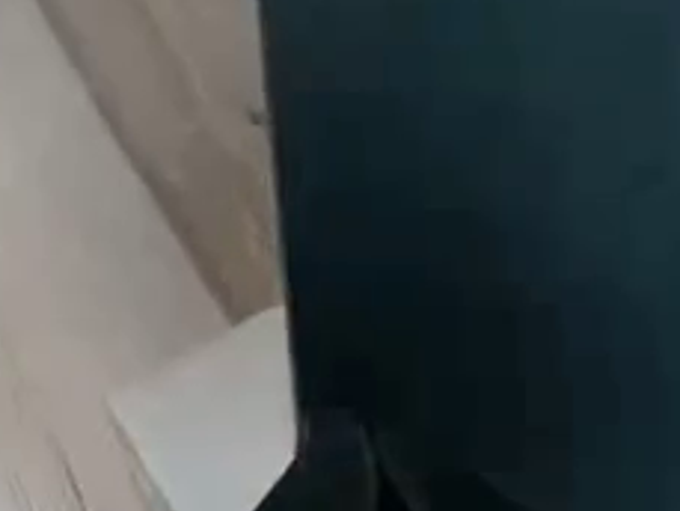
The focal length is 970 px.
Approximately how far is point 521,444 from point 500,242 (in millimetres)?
21

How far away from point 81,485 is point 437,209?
0.298ft

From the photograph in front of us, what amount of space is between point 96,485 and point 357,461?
0.087m

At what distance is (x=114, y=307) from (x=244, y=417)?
29 mm

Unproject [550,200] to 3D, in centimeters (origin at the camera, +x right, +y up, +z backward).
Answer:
(2.2, 0.6, -10.4)

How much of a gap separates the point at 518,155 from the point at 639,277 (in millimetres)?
18

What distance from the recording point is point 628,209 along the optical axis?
0.344ft

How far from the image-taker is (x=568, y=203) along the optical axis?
0.104 metres

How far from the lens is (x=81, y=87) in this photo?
0.155 metres

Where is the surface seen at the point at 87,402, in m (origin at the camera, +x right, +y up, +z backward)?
(-0.043, -0.025, -0.160)

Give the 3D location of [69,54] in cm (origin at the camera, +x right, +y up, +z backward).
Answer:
(-4.4, 3.3, -15.6)

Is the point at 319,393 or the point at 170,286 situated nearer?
the point at 319,393

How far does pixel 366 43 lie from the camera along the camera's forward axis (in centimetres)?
10.4

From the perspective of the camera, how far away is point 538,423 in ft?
0.337

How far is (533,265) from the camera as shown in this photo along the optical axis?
4.07 inches

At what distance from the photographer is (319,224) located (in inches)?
4.07

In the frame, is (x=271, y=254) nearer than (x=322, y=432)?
No

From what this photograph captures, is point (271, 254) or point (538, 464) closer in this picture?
point (538, 464)

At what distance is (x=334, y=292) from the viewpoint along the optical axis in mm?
103

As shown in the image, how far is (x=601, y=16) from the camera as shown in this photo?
0.105 metres
